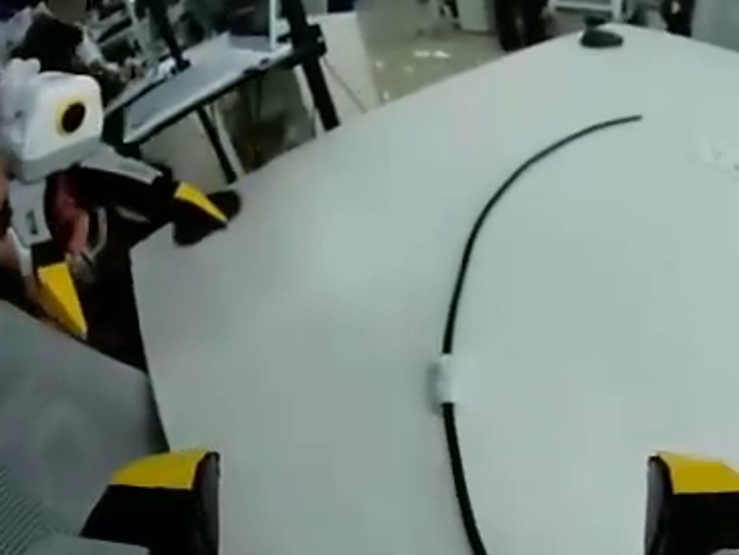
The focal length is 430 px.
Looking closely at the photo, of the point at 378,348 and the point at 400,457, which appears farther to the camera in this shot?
the point at 378,348

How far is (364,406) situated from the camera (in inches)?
10.95

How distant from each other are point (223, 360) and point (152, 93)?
633 millimetres

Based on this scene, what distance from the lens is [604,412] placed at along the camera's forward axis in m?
0.223

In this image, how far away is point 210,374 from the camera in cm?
33.5

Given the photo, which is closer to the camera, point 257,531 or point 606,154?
point 257,531

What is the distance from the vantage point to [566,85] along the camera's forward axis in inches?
22.62

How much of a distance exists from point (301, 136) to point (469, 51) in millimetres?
1926

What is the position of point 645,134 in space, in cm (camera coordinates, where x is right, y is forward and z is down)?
(33.7, 42.7, -17.6)

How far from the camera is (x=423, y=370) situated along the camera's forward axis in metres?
0.287

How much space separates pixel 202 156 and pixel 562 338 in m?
1.650

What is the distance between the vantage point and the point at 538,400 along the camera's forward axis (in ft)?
0.802

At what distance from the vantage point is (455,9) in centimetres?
358.0

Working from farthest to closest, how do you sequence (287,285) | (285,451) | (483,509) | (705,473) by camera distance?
(287,285)
(285,451)
(483,509)
(705,473)

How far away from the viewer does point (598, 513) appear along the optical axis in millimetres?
181

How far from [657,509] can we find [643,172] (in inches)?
16.19

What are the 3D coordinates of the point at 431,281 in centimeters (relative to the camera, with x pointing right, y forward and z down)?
(5.0, 34.6, 0.3)
